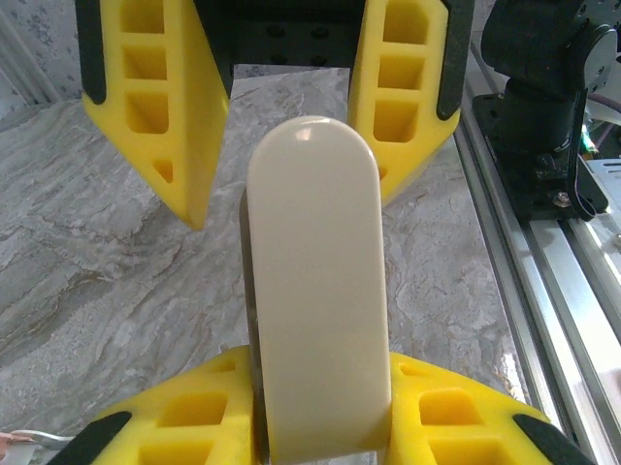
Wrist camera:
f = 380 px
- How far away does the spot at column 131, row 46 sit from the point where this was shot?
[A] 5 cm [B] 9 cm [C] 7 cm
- [B]
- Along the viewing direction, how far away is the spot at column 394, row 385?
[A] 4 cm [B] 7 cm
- [B]
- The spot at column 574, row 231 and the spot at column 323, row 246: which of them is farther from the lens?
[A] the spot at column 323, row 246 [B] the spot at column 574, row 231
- [B]
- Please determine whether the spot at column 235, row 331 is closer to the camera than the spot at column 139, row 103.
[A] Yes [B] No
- [B]
